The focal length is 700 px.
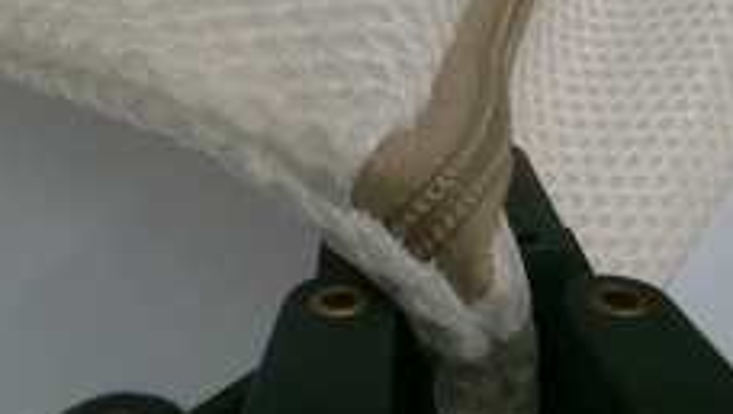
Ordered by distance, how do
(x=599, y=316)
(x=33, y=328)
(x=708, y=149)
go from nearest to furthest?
(x=599, y=316) < (x=33, y=328) < (x=708, y=149)

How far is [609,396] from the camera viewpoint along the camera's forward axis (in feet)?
0.198

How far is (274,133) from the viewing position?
0.079 metres

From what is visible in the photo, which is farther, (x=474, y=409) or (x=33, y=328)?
(x=33, y=328)

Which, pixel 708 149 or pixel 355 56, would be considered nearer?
pixel 355 56

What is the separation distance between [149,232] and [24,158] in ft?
0.084

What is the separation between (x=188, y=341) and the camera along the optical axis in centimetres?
11.7

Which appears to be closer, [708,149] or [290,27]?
[290,27]

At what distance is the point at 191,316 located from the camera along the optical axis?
0.393 feet

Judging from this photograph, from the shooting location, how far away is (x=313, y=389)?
61mm

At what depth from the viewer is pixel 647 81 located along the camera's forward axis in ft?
0.467

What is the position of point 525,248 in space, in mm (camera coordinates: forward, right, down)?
(83, 19, 5)

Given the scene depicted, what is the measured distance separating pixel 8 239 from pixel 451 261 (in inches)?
3.07

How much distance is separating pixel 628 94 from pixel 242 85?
89 millimetres

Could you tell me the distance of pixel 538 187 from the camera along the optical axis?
3.69 inches

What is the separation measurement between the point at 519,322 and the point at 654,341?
1.6 centimetres

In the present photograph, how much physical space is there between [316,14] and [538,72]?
6.2 cm

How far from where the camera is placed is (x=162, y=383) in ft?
0.371

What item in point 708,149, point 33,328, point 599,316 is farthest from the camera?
point 708,149

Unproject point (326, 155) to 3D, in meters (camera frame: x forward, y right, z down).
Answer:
(0.078, -0.005, -0.006)

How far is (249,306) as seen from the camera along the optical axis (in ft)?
0.390

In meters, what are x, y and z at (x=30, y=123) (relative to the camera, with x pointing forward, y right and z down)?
(0.125, -0.061, -0.015)

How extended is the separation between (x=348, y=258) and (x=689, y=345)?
35 mm
